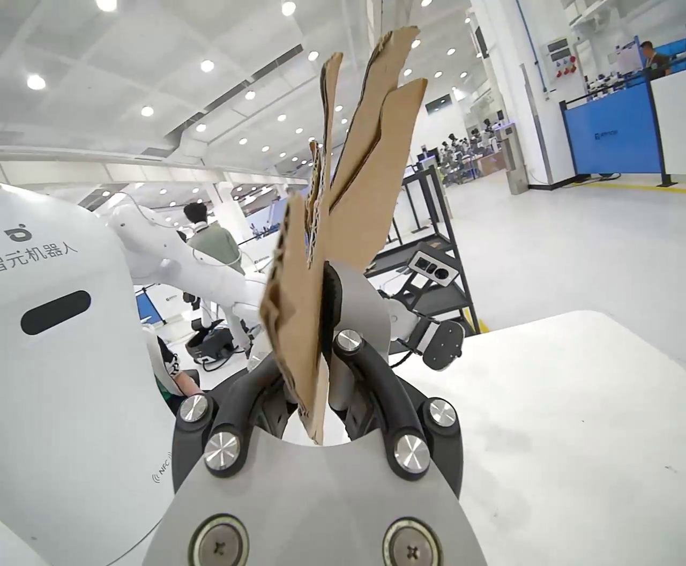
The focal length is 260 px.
If you stretched a string from the spot at pixel column 543, row 59 straight to the spot at pixel column 576, row 302, how long would it be?
Roughly 357 centimetres.
Along the camera's optical axis, how much farther is the spot at pixel column 226, row 206 than the spot at pixel column 543, row 59?
Roughly 249 centimetres.
What's the depth of the spot at pixel column 196, row 180 in this frame?
Roughly 504 centimetres.
Depth reading at the spot at pixel column 550, row 384?
Roughly 43 centimetres.
How far apart are the spot at pixel column 597, row 205 and the spot at pixel column 196, row 180 in real space, point to point?
Roughly 612 centimetres.
Work out how far the spot at pixel column 550, row 384 is from the spot at pixel column 226, row 206.
Roughly 592 centimetres.
Of the spot at pixel column 362, row 424 and the spot at pixel column 576, row 302, which sits deeper in the scene?
The spot at pixel column 576, row 302.
